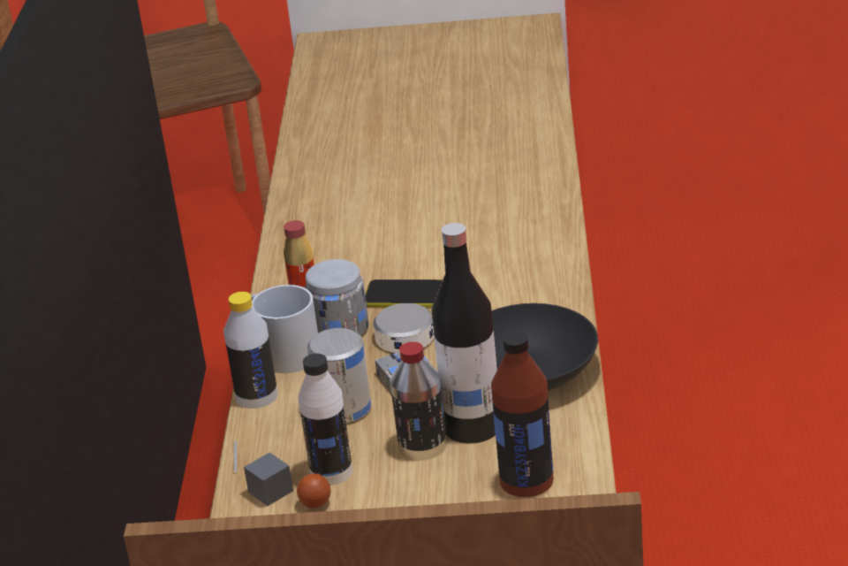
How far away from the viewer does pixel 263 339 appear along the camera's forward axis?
8.026ft

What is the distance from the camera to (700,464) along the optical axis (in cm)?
353.7

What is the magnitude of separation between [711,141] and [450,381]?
2.464 metres

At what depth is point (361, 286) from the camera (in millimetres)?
2584

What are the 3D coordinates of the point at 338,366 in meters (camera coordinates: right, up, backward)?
(-0.111, -0.109, -2.386)

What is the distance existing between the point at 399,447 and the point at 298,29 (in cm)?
138.0

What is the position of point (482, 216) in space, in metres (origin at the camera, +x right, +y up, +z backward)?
(0.092, 0.105, -2.876)

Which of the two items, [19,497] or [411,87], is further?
[411,87]

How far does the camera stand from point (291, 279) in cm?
266.0

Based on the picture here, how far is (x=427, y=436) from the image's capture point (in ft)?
7.672

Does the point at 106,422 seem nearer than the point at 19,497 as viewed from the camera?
No

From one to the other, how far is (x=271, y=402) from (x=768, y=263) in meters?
1.919

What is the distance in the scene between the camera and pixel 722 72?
496.9 cm

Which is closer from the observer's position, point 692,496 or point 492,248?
point 492,248

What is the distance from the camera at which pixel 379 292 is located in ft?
8.849

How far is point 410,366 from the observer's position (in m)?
2.301

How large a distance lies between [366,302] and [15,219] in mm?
511
